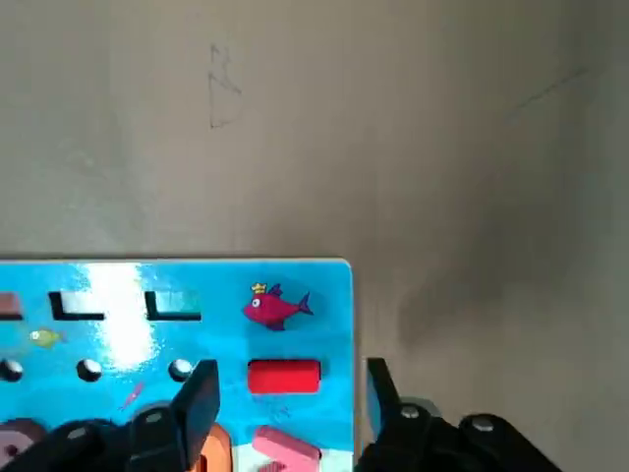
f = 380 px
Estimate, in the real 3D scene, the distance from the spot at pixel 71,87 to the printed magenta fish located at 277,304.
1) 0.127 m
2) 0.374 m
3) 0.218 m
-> 1) 0.127 m
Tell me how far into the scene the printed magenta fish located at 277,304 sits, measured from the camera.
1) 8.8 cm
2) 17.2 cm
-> 2) 17.2 cm
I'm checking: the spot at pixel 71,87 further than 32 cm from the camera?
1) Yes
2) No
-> 2) No
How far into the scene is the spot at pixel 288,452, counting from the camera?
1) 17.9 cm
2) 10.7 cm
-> 1) 17.9 cm
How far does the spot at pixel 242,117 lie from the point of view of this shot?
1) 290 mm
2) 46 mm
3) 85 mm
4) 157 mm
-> 4) 157 mm
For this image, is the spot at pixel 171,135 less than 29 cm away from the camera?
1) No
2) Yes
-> 2) Yes
